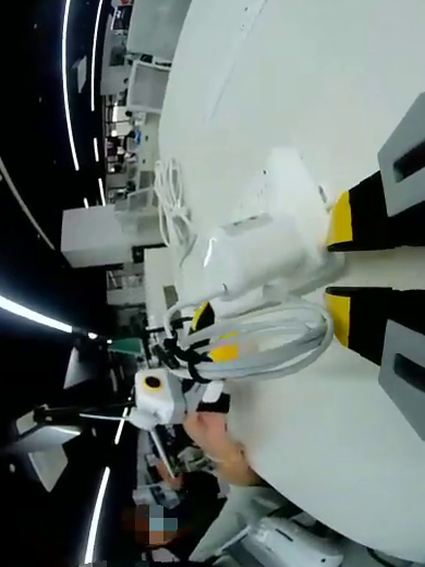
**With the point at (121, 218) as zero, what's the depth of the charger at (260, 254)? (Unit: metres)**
-3.92

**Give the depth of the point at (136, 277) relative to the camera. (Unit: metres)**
5.44

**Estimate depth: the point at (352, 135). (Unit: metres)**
0.09

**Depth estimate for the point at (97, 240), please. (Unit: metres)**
4.08

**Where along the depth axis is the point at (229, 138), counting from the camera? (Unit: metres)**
0.24

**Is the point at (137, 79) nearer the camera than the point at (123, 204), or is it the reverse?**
point at (137, 79)

